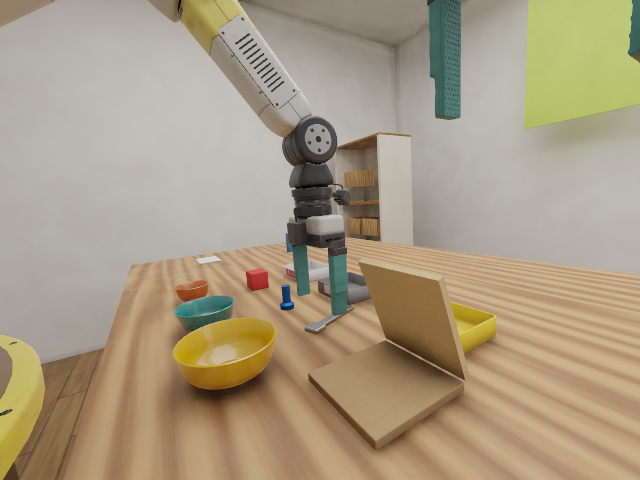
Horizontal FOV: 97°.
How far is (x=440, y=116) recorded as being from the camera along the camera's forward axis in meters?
0.252

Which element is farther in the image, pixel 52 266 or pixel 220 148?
pixel 220 148

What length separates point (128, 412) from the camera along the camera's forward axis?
1.106 ft

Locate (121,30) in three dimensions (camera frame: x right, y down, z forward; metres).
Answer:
(-1.462, -1.543, 2.067)

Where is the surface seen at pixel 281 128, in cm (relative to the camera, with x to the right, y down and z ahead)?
(-5.9, -17.1, 42.9)

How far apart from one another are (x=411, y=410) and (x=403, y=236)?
2.439 m

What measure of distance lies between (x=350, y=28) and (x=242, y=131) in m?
1.676

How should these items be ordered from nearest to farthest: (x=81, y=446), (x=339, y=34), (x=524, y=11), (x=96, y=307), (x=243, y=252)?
(x=81, y=446) < (x=243, y=252) < (x=96, y=307) < (x=524, y=11) < (x=339, y=34)

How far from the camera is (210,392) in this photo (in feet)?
1.192

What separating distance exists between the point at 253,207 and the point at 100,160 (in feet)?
3.916

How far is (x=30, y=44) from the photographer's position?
1832mm

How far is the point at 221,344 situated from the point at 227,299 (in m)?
0.155

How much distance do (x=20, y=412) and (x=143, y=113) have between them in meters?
2.563

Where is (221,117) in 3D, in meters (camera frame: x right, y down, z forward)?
(-0.869, -1.081, 2.475)

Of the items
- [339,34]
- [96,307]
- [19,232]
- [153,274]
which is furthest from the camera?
[339,34]

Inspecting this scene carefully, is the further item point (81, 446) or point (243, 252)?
point (243, 252)

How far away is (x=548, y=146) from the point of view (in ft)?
7.435

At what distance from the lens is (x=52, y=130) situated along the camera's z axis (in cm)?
192.0

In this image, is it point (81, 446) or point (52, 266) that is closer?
point (81, 446)

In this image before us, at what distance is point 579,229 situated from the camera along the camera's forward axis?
216.9 cm

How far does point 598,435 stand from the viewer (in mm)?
264

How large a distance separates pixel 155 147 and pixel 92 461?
244.1 centimetres

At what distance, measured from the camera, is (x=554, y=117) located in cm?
200.2
